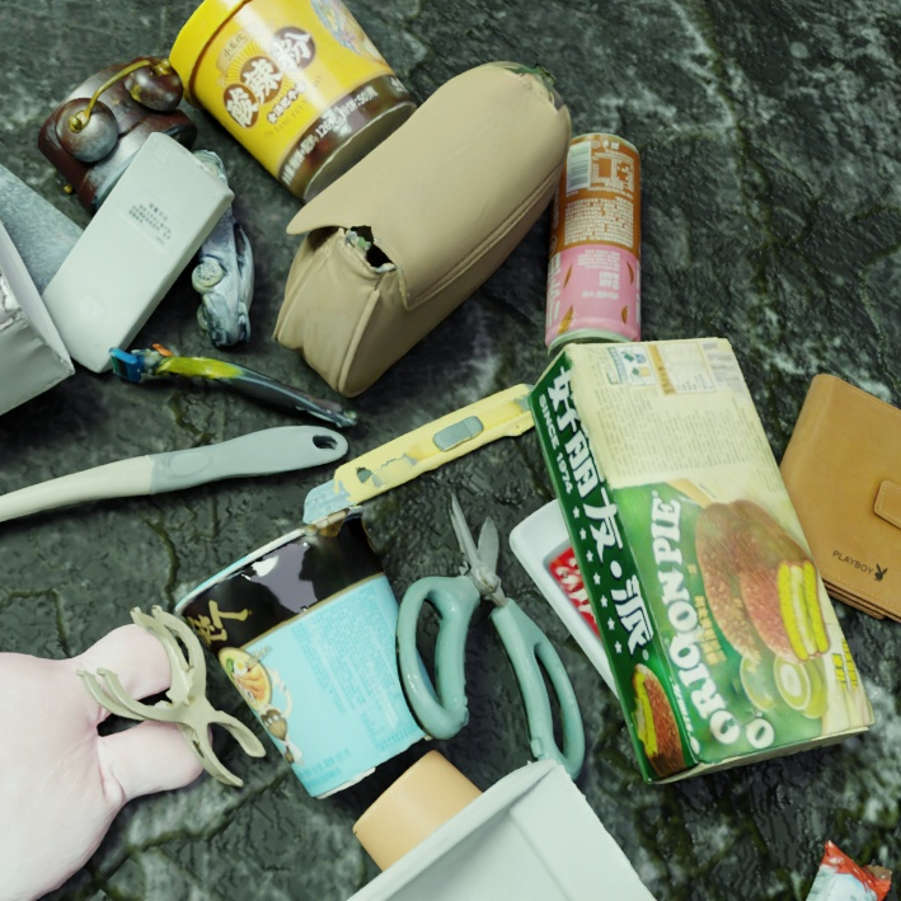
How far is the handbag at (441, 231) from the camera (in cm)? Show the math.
Edge pixels: (279, 343), (557, 92)
True size parallel to the image plane ≈ 21.4 cm
Size in pixels = √((557 − 279)² + (343 − 92)²) = 375 px
Focal length ≈ 1170 px
Distance from the camera = focal length × true size / size in pixels = 1170 × 21.4 / 375 = 66.8 cm
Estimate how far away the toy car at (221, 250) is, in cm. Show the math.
Edge pixels: (219, 155), (217, 347)
True size parallel to the image plane ≈ 11.4 cm
Size in pixels = √((219 − 217)² + (347 − 155)²) = 192 px
Distance from the camera = focal length × true size / size in pixels = 1170 × 11.4 / 192 = 69.5 cm
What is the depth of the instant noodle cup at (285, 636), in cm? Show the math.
Edge pixels: (255, 549), (391, 759)
True size parallel to the image plane ≈ 12.8 cm
Size in pixels = √((391 − 255)² + (759 − 549)²) = 250 px
Distance from the camera = focal length × true size / size in pixels = 1170 × 12.8 / 250 = 59.9 cm
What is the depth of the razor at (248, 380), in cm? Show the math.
Edge pixels: (110, 360), (356, 415)
True size parallel to the image plane ≈ 14.3 cm
Size in pixels = √((356 − 110)² + (415 − 360)²) = 252 px
Distance from the camera = focal length × true size / size in pixels = 1170 × 14.3 / 252 = 66.4 cm
